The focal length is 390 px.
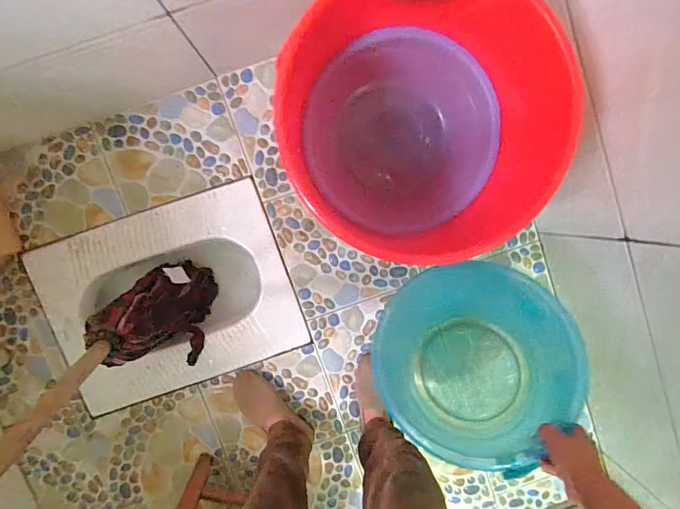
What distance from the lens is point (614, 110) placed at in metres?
0.556

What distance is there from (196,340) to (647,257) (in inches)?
35.63

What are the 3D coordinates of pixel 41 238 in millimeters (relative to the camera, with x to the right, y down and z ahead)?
(-694, -37, 905)

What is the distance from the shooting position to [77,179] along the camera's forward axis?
89.5 cm

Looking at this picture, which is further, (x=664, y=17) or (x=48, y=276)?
(x=48, y=276)

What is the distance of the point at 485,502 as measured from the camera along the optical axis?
3.171ft

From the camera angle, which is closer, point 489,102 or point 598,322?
point 489,102

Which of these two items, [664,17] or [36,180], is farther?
[36,180]

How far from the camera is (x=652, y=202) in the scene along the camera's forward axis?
563mm

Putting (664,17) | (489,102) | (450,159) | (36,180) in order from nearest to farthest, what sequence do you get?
(664,17)
(489,102)
(450,159)
(36,180)

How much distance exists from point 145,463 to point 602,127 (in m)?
1.184

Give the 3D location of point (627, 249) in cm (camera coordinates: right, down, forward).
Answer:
(46.8, -0.7, 63.4)

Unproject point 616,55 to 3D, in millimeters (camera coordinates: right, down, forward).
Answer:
(368, -265, 519)

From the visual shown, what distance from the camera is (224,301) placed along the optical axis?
3.434ft

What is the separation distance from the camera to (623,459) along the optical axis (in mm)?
852

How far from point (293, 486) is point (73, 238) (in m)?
0.734

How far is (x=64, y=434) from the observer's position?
95.2 cm

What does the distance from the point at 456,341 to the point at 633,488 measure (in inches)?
18.77

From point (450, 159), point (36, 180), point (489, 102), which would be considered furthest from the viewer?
point (36, 180)

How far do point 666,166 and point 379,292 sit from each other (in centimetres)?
56.5

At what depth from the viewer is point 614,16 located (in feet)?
1.653

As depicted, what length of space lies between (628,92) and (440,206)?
1.059 ft

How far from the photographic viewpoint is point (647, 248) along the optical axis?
1.970ft
